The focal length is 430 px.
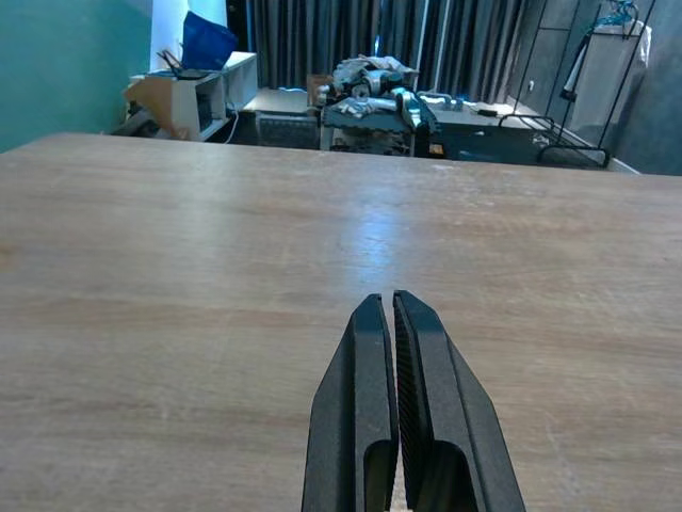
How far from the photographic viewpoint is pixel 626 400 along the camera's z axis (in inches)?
9.66

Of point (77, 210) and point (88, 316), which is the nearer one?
point (88, 316)

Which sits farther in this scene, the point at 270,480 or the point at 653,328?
the point at 653,328

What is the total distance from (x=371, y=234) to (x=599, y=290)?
19.6 centimetres

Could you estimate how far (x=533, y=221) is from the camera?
0.460 m

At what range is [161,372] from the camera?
0.239 metres

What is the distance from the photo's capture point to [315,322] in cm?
28.5

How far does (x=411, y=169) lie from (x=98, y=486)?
19.94 inches

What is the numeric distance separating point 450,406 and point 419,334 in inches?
0.60

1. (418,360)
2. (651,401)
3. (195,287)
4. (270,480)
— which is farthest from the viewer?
(195,287)

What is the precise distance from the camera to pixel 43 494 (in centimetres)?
17.8

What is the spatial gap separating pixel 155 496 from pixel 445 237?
0.315m

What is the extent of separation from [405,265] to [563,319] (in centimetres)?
12.4

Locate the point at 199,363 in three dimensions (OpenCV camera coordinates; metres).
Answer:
(-0.081, 0.064, 0.247)

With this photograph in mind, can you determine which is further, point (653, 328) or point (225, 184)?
point (225, 184)

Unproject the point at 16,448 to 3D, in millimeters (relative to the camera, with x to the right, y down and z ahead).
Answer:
(-147, 89, 195)

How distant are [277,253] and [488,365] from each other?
0.615 ft

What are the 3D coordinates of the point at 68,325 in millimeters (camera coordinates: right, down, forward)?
(-170, 46, 267)

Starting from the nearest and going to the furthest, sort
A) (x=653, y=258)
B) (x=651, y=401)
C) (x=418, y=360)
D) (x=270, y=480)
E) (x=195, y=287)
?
(x=418, y=360), (x=270, y=480), (x=651, y=401), (x=195, y=287), (x=653, y=258)

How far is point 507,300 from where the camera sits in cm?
32.5

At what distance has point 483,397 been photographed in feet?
0.245

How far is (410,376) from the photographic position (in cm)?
7.9

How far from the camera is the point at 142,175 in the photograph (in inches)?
19.70
